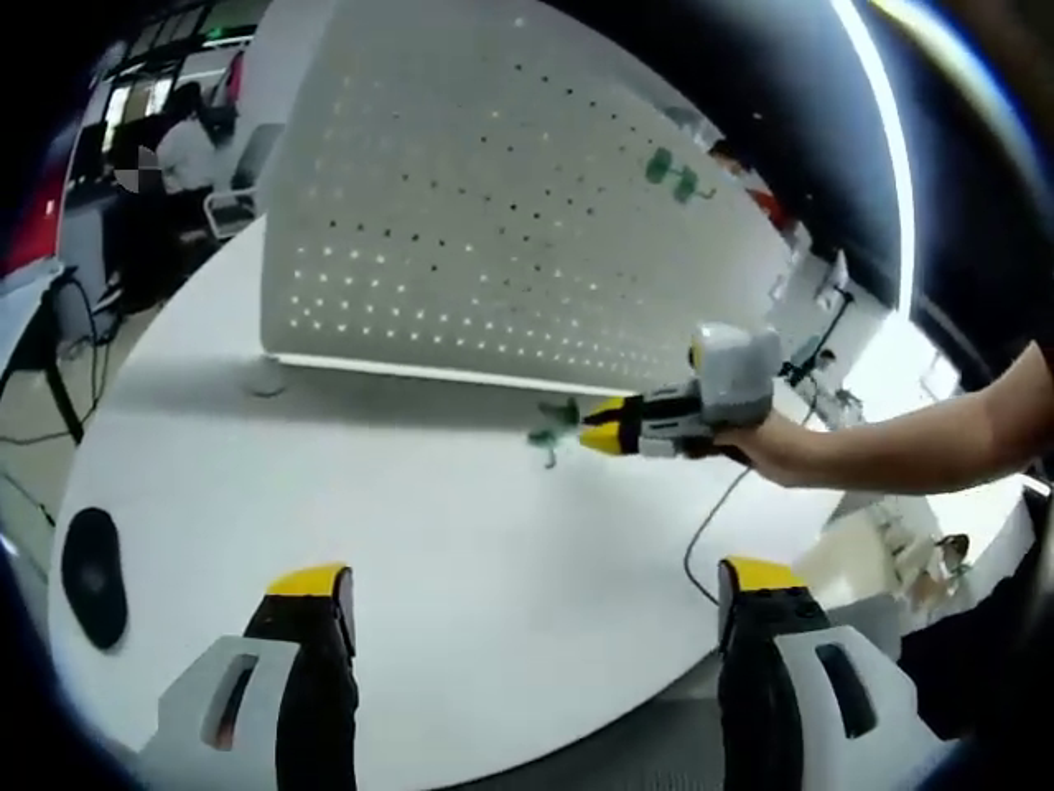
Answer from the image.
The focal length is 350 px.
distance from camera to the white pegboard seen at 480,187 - 26.2 cm.
